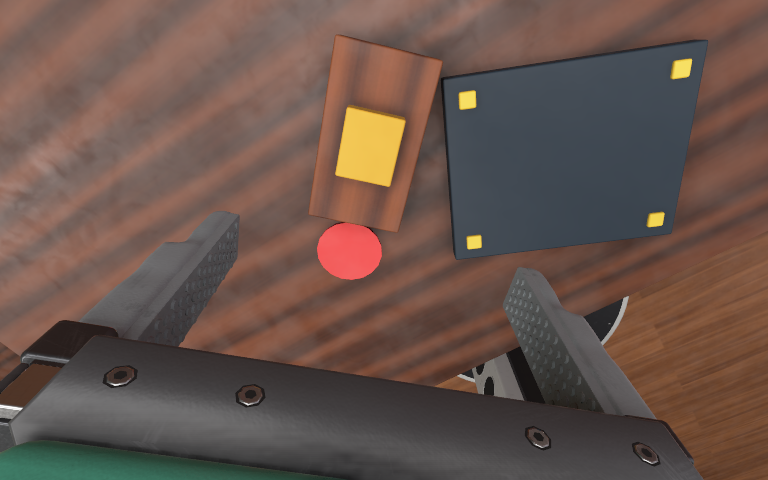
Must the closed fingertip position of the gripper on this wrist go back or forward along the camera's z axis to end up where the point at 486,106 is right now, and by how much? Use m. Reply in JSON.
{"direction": "forward", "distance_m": 0.194}

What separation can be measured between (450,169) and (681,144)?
211 mm

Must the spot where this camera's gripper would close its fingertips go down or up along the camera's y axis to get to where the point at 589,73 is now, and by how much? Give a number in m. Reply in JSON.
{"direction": "up", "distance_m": 0.151}

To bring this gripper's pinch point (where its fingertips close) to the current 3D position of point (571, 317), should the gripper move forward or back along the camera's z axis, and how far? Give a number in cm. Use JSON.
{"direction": "back", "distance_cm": 2.9}

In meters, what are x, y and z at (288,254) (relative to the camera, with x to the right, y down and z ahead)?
(-0.104, 0.016, 0.446)

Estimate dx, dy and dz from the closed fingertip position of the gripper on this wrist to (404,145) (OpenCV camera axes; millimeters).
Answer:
(20, -93, 198)

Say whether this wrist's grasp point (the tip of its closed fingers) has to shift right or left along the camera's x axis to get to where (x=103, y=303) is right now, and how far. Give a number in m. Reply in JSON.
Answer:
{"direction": "left", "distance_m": 0.065}

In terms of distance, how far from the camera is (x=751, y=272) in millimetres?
1351

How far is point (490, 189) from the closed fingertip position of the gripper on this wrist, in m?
0.26

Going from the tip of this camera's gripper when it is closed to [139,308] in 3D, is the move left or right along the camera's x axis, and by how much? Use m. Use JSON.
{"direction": "left", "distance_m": 0.056}

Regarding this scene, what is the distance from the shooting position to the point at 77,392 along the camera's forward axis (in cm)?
6.2

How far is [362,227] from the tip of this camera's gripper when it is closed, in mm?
264

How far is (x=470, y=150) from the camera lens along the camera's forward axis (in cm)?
37.6

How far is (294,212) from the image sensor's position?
0.42m

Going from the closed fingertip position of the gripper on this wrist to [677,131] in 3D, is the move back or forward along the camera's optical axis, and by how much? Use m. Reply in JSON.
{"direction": "forward", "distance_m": 0.204}

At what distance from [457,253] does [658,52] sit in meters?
0.24

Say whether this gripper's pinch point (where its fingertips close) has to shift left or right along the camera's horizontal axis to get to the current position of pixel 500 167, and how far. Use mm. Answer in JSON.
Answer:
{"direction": "right", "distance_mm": 112}

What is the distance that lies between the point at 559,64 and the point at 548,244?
0.17 m

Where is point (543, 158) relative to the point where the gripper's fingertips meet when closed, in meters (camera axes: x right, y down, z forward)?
(0.151, -0.085, 0.215)

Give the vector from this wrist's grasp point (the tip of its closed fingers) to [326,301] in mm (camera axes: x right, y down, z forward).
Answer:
(-65, 62, 309)
